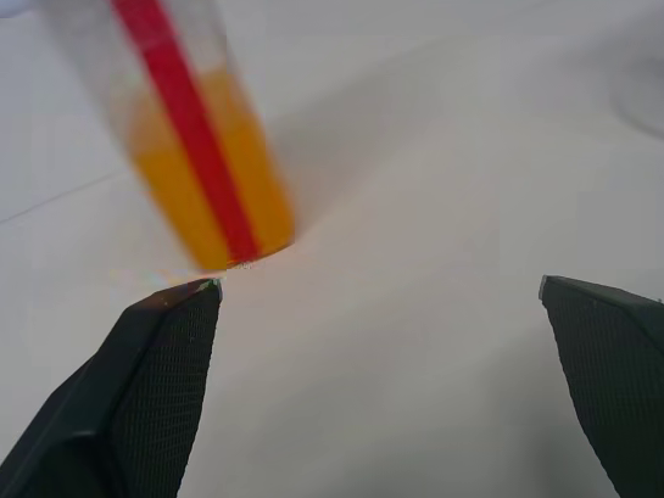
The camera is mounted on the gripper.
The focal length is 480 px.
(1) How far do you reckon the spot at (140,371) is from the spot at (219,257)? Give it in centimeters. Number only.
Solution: 12.4
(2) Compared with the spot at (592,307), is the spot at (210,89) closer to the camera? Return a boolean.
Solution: false
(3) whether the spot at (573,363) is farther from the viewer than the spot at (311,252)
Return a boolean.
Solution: false
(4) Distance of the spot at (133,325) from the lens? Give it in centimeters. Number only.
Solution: 7.3
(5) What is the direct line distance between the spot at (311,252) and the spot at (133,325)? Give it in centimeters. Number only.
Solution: 12.3
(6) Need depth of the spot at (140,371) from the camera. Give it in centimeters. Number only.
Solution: 6.5
